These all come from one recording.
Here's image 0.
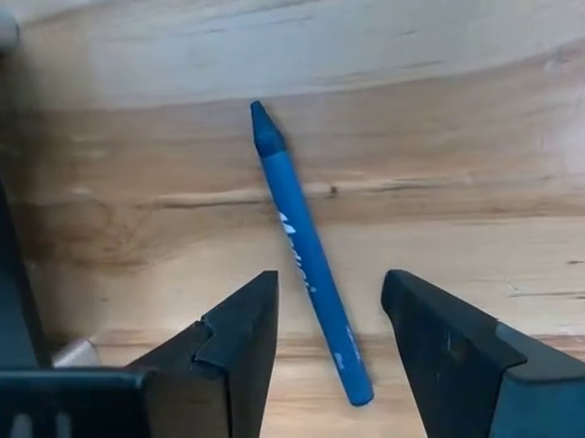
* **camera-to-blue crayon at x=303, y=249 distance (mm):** 105
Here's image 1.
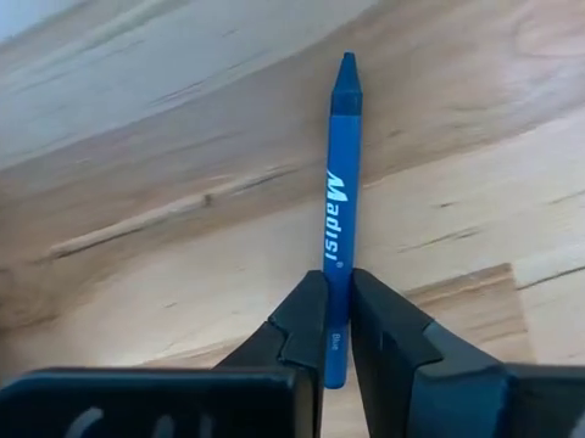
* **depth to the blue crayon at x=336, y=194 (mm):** 98
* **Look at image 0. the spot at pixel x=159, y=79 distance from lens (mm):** 109
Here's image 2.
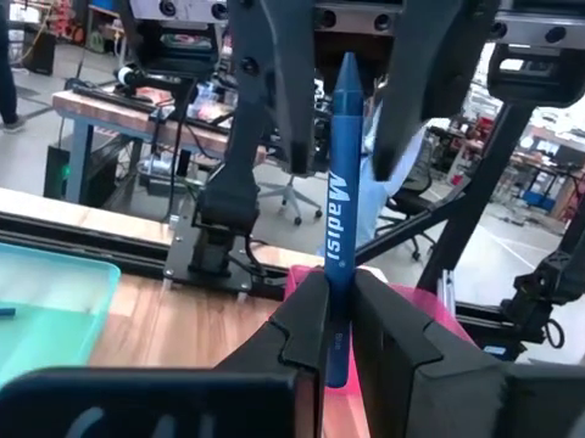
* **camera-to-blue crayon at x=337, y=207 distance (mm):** 100
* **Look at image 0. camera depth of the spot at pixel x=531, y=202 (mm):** 92
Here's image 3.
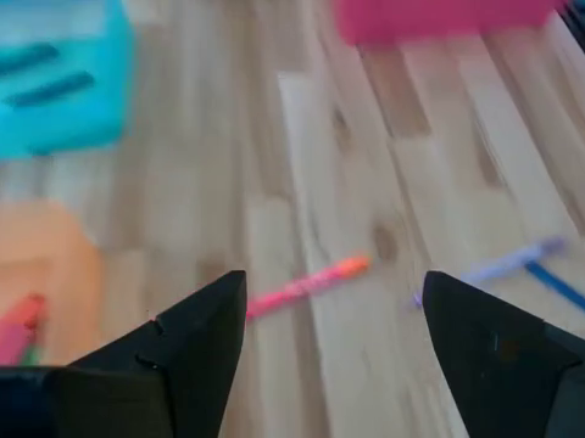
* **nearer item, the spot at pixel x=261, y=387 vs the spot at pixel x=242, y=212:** spot at pixel x=261, y=387
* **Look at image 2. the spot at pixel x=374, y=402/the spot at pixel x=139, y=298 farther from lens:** spot at pixel x=139, y=298
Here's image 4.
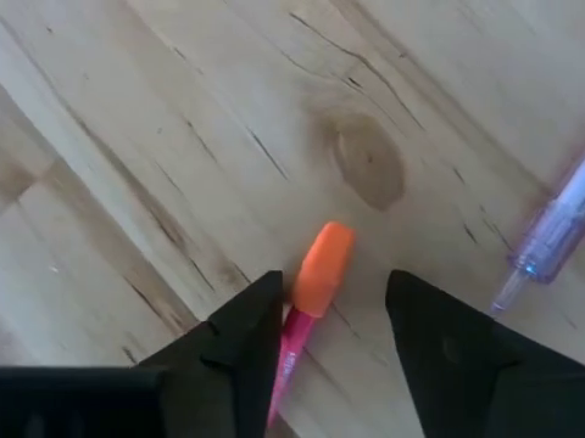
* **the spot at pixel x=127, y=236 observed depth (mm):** 98
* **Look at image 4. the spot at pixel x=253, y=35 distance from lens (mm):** 96
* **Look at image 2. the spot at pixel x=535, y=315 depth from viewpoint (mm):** 711
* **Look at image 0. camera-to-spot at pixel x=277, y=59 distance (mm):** 99
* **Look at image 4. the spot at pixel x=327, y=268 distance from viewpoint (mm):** 90
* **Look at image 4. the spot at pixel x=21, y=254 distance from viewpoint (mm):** 100
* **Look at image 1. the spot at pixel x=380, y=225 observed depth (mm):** 105
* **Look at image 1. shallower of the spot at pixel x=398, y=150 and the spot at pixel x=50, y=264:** spot at pixel x=398, y=150
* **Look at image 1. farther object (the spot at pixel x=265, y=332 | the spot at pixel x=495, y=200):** spot at pixel x=495, y=200
